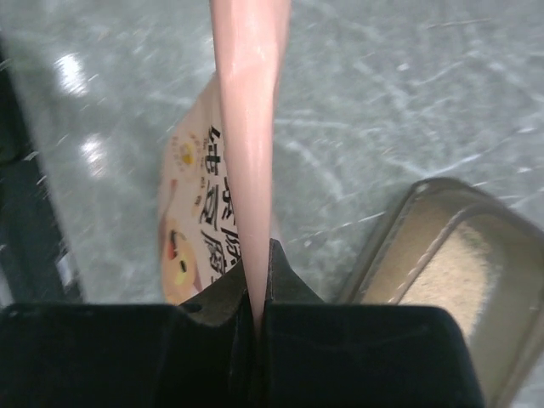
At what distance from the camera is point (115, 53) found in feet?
1.11

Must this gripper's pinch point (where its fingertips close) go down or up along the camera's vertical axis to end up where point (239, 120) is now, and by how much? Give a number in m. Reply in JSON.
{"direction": "up", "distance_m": 0.038}

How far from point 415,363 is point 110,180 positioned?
14.62 inches

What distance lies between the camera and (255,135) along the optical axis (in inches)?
3.22

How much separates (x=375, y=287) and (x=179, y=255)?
0.712ft

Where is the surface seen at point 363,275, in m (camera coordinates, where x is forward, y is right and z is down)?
(0.375, 0.095, 0.083)

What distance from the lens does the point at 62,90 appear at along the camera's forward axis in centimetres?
33.0

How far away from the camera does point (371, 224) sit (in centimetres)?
43.6

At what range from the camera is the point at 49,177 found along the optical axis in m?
0.33

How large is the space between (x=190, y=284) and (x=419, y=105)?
373mm

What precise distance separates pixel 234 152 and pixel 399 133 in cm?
39.9

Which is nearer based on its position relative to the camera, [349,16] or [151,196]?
[151,196]

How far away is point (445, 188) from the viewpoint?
1.213 ft

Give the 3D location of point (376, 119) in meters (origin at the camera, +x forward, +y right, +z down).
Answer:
(0.425, 0.125, -0.106)

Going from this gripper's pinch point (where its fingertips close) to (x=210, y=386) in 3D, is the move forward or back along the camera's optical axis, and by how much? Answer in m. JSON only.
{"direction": "back", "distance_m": 0.098}

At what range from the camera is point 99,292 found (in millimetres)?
355

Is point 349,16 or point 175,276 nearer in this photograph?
point 175,276

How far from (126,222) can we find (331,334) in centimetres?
36.5

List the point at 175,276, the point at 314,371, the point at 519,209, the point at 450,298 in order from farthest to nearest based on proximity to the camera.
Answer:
the point at 519,209, the point at 450,298, the point at 175,276, the point at 314,371

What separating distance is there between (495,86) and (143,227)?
50.8cm

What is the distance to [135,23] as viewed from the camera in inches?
13.46

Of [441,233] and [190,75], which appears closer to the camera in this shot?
[441,233]

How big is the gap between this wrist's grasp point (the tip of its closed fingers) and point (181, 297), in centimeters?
12.9

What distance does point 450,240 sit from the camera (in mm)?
464

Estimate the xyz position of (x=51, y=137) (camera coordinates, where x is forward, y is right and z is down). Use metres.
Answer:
(0.331, -0.227, -0.065)

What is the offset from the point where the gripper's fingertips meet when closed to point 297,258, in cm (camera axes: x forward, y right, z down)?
(26.3, 2.8, 5.1)

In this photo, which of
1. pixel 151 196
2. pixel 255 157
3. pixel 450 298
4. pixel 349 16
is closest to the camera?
pixel 255 157
